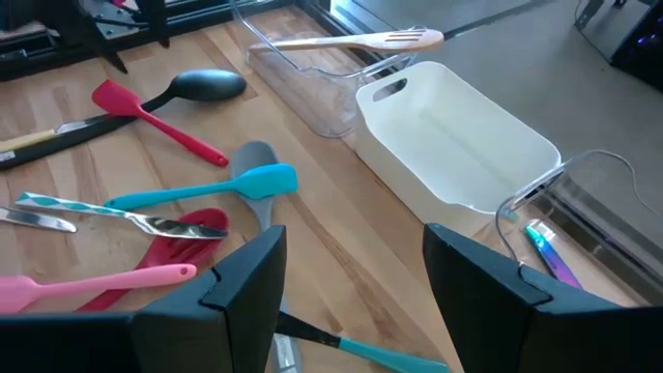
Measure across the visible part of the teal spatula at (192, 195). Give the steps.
True span ≈ 18.8 cm
Endpoints: (121, 210), (296, 175)
Span in pixels = √((296 − 121)² + (210 − 175)²) = 178 px
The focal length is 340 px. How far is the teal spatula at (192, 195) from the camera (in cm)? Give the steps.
Distance from the camera = focal length × true span / span in pixels = 340 × 18.8 / 178 = 35.9 cm
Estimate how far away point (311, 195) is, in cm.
38.6
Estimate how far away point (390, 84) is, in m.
0.407
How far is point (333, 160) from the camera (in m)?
0.419
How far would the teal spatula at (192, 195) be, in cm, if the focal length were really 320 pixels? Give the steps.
Distance from the camera = focal length × true span / span in pixels = 320 × 18.8 / 178 = 33.8 cm
